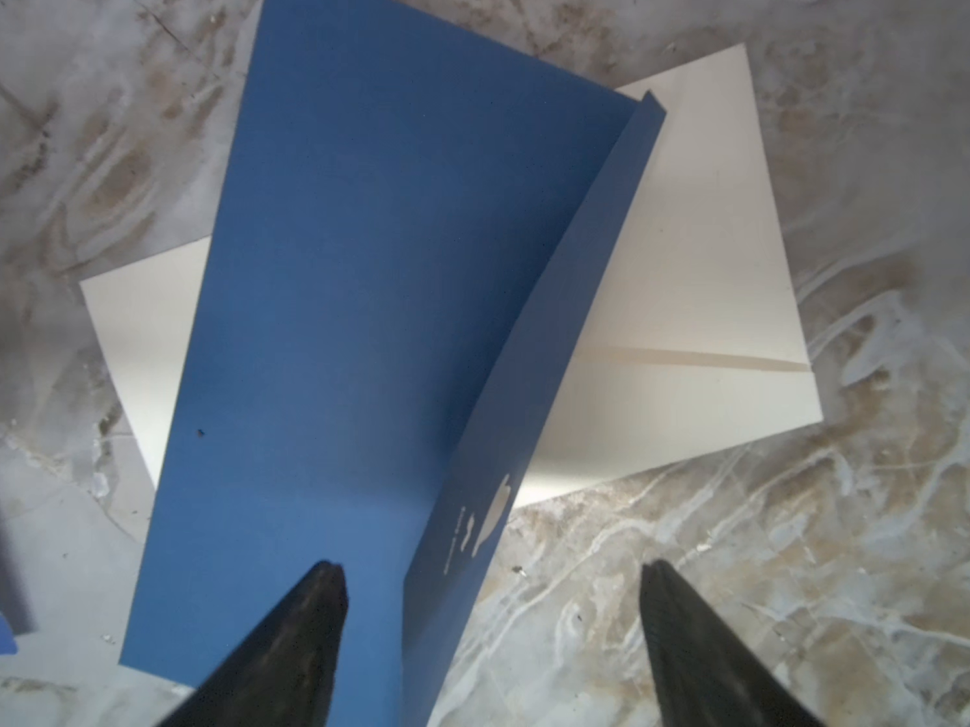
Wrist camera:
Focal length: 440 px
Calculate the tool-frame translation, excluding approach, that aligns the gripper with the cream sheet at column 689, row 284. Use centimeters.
right: 6.0 cm, up: 4.0 cm

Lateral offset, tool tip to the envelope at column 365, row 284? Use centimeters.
left: 4.0 cm

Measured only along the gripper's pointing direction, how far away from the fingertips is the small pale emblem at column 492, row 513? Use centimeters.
~2.7 cm

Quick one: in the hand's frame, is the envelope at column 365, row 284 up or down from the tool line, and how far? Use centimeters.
up: 4.1 cm

